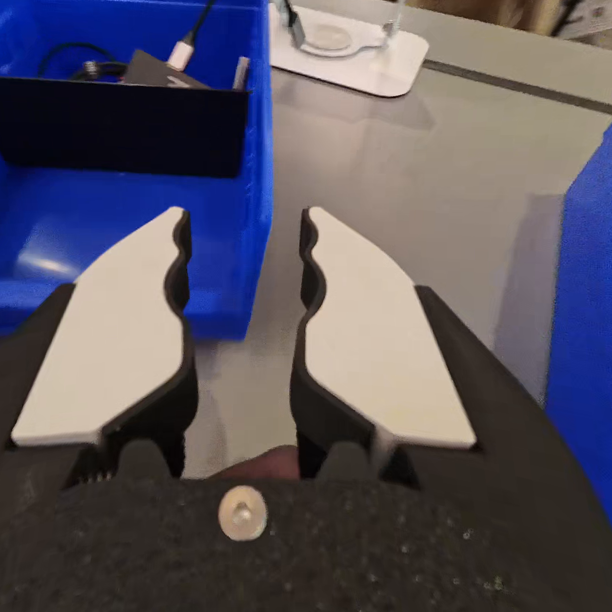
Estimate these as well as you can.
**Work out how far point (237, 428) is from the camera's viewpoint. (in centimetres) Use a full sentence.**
The distance between the lens and point (237, 428) is 20.7 cm.

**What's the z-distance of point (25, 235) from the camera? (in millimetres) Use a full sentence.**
Point (25, 235) lies at roughly 238 mm from the camera.

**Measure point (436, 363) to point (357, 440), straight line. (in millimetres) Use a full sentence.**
Between point (436, 363) and point (357, 440), the distance is 22 mm.

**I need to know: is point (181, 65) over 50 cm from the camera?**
nope

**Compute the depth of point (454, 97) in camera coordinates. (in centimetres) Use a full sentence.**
The range from the camera to point (454, 97) is 41.2 cm.

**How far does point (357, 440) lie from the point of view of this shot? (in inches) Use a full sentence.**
Point (357, 440) appears at a camera distance of 2.8 in.

